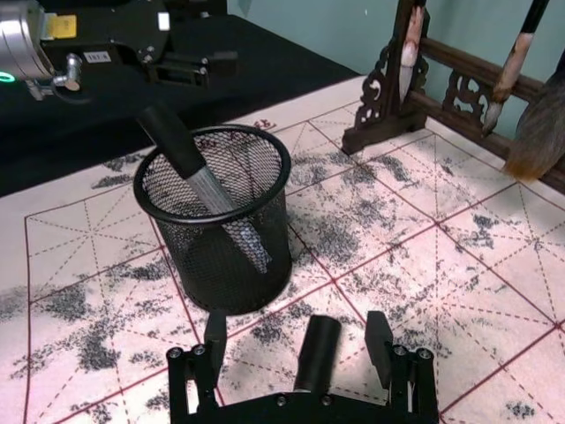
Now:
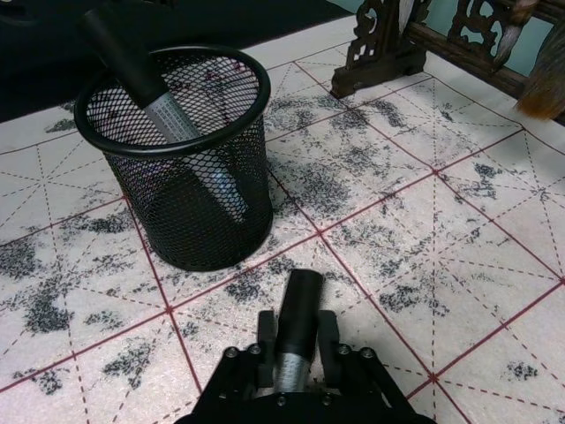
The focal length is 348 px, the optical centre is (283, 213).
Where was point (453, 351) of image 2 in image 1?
[456, 390]
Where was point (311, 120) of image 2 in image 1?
[324, 175]
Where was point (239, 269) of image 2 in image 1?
[263, 314]
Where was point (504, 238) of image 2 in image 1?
[501, 284]
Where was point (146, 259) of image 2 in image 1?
[181, 304]
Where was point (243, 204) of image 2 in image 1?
[267, 256]
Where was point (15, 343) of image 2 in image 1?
[71, 379]
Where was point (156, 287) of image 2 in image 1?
[191, 329]
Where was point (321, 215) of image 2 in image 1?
[335, 264]
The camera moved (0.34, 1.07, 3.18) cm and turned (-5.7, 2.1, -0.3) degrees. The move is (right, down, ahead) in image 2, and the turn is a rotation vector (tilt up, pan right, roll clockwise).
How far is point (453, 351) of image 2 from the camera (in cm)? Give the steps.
Match in image 1: (456, 390)
Lens distortion: small
Corrected for the turn = (456, 390) rotated by (5.7, -2.1, 0.3) degrees = (433, 347)
Parallax in x = 433 − 453 = -20 px
Pixels from centre = 433 − 283 = 150 px
Depth = (focal length × move right − pixels from centre × move ahead) ÷ parallax = (348 × 0.34 − 150 × 3.18) ÷ (-20) = (118.32 − 477) ÷ (-20) = -358.68 ÷ (-20) = 17.9 cm
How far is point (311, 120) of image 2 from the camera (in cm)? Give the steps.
Match in image 1: (324, 175)
Lens distortion: small
Corrected for the turn = (324, 175) rotated by (5.7, -2.1, 0.3) degrees = (312, 140)
Parallax in y = 140 − 120 = 20 px
Pixels from centre = 140 − 213 = -73 px
Depth = (focal length × move down − pixels from centre × move ahead) ÷ parallax = (348 × 1.07 − (-73) × 3.18) ÷ 20 = (372.36 − (-232.14)) ÷ 20 = 604.5 ÷ 20 = 30.2 cm
